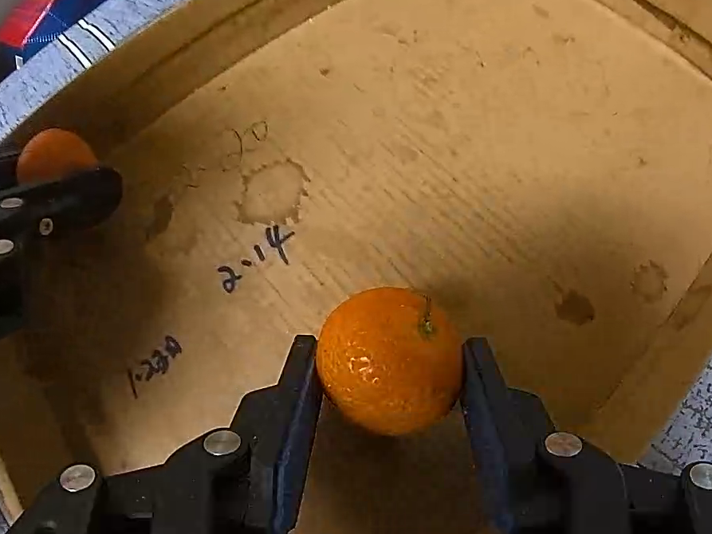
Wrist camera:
What depth does the camera see the orange @ column 391, row 368 at (inches)? Round it. Use a full sentence.
=> Relative to the camera, the orange @ column 391, row 368 sits at a depth of 4 inches.
Could a parallel gripper set to 3 inches close around the orange @ column 391, row 368? Answer yes or no.
=> yes
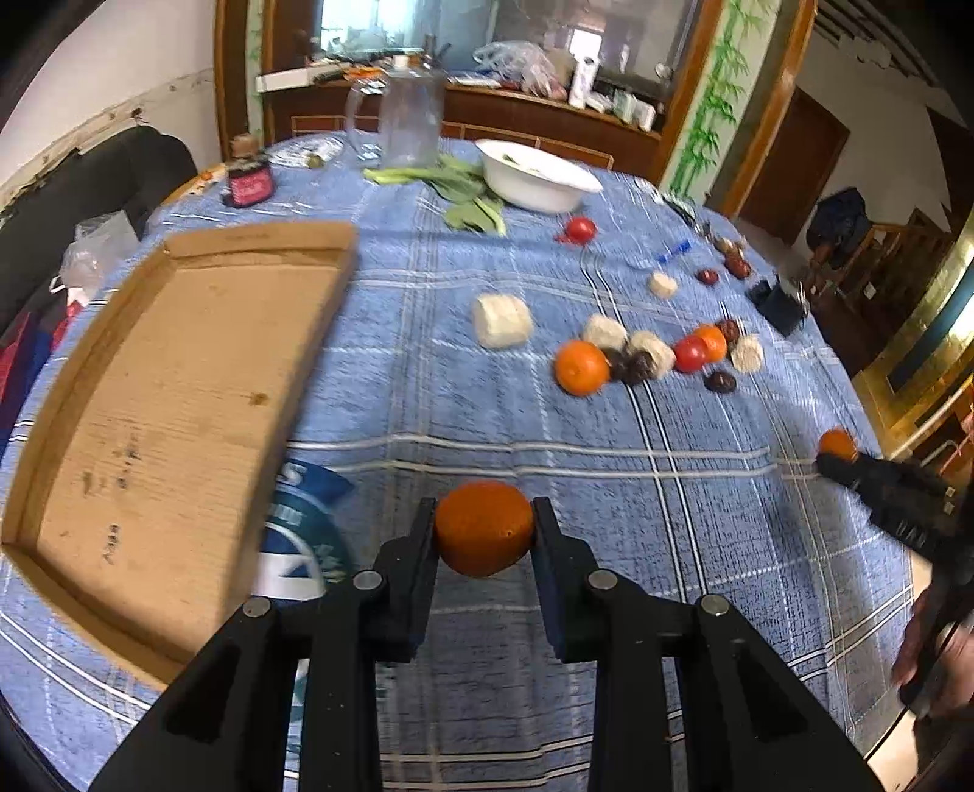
What depth does the camera see the orange @ column 485, row 521 at (inches)? Round it. Use a full sentence.
=> Relative to the camera, the orange @ column 485, row 521 sits at a depth of 4 inches.
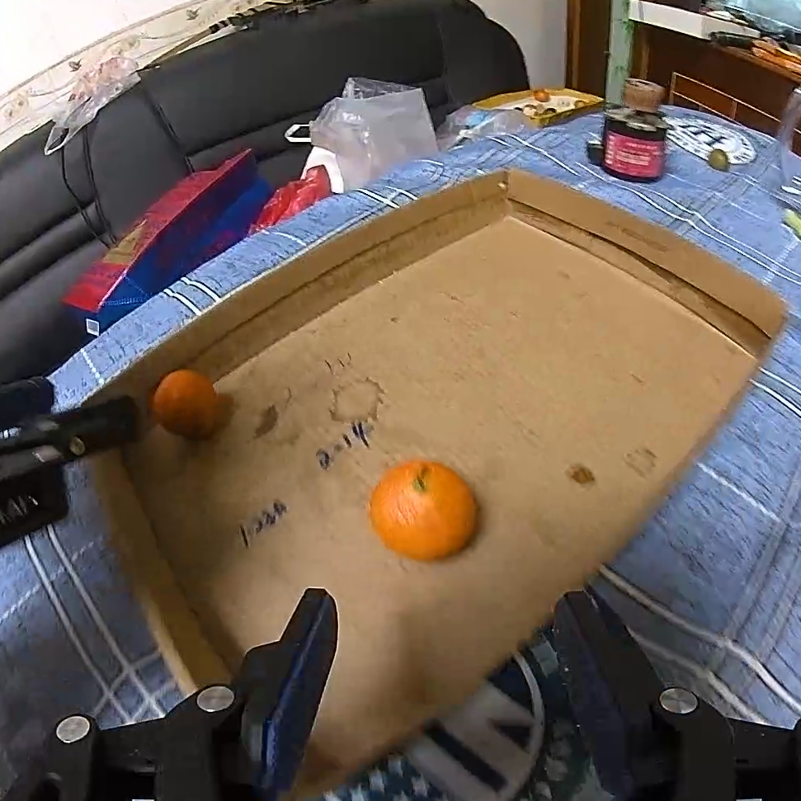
What depth does the camera see the orange @ column 420, row 508 at (inches)? Round it. Use a full sentence.
=> Relative to the camera, the orange @ column 420, row 508 sits at a depth of 6 inches.
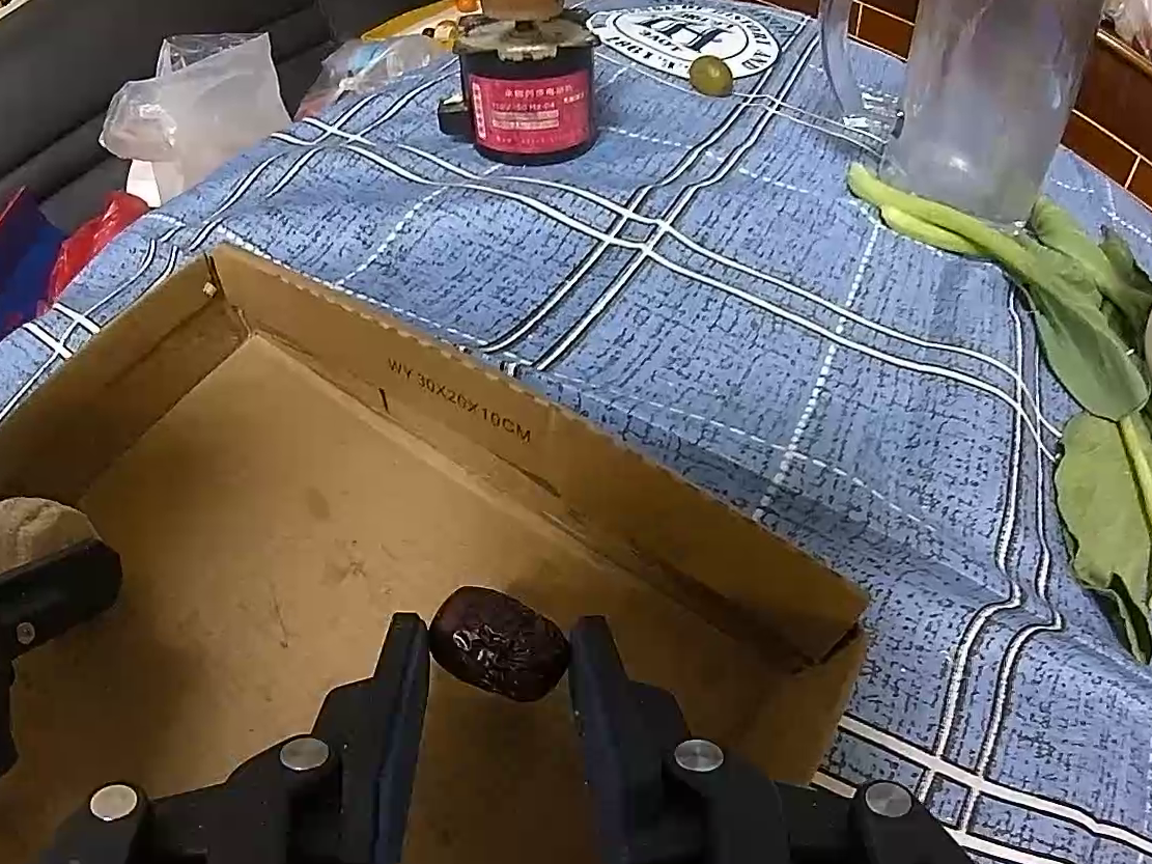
What depth does the camera see the dark dried fruit @ column 493, row 642 at (inches)? Round it. Use a full sentence.
=> Relative to the camera, the dark dried fruit @ column 493, row 642 sits at a depth of 5 inches.
